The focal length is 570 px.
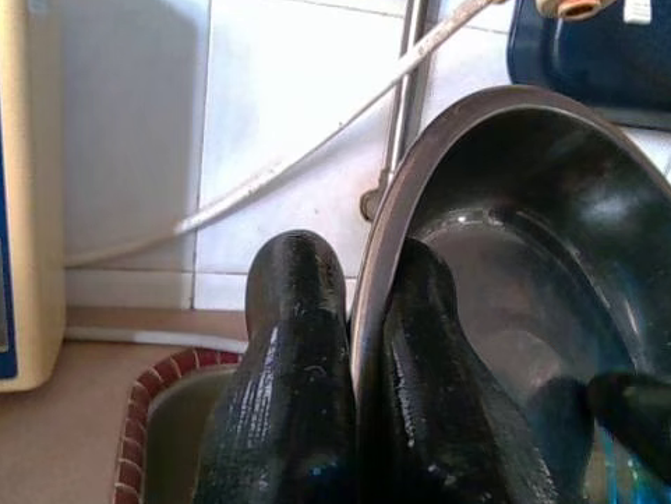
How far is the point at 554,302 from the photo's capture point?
19.1cm

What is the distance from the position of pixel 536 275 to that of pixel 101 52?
0.379 metres

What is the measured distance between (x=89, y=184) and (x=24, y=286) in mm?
166

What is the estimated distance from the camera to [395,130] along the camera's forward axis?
0.489 meters

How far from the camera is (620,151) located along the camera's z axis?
172 mm

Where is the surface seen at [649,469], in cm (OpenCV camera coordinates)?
(10.0, 7.0, 18.3)

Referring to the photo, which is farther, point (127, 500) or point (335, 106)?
point (335, 106)

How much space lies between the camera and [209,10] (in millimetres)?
444

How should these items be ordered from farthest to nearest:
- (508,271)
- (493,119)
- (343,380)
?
(508,271), (493,119), (343,380)

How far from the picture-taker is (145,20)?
43.0 cm

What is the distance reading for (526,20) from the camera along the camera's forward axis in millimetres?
505

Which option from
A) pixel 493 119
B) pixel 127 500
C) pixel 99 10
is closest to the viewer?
pixel 493 119

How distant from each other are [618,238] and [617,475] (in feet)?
0.258

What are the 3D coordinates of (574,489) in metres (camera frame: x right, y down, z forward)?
(0.074, 0.074, 0.177)

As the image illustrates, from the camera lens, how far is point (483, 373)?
6.9cm

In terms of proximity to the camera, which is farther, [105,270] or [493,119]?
[105,270]

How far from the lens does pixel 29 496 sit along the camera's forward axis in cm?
27.6

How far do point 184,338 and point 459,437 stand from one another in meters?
0.407

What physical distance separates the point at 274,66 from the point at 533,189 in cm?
34.2

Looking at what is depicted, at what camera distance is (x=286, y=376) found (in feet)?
0.215

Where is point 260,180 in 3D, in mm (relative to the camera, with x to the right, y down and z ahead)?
(-65, -60, 477)

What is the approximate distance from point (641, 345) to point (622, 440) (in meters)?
0.036
